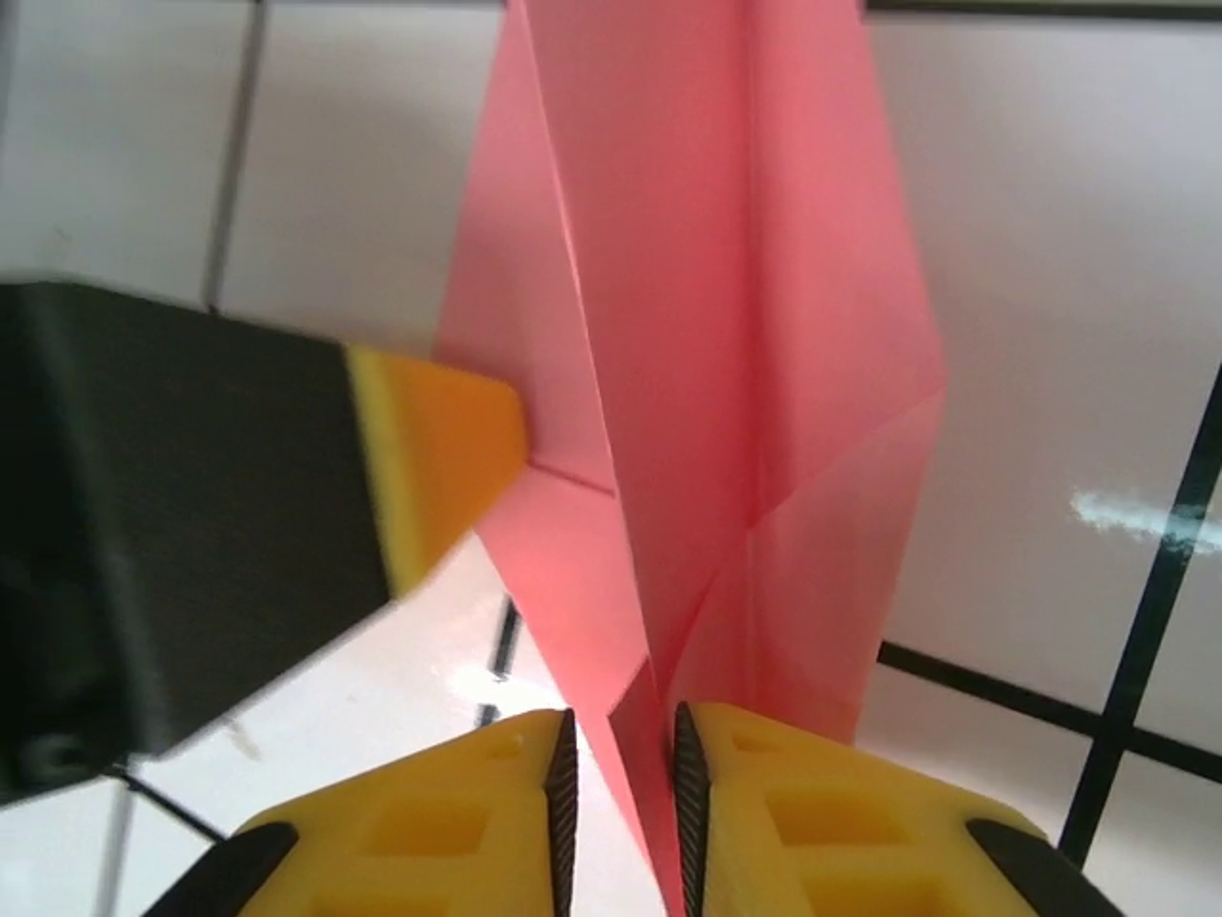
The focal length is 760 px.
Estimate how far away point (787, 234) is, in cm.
12.3
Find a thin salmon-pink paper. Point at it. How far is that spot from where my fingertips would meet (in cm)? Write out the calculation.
Where the fingertips would meet: at (627, 745), depth ~ 9.3 cm
Thin salmon-pink paper: at (684, 272), depth ~ 12.2 cm
Forward = object depth - fingertip depth = 12.2 - 9.3 = 2.9 cm
Right of the fingertips ~ 1.0 cm
Down from the fingertips ~ -6.6 cm
Straight-line distance = sqrt(forward**2 + right**2 + down**2) = sqrt(2.9**2 + 1.0**2 + (-6.6)**2) = 7.3 cm
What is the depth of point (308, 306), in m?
0.169
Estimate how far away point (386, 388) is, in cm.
10.1
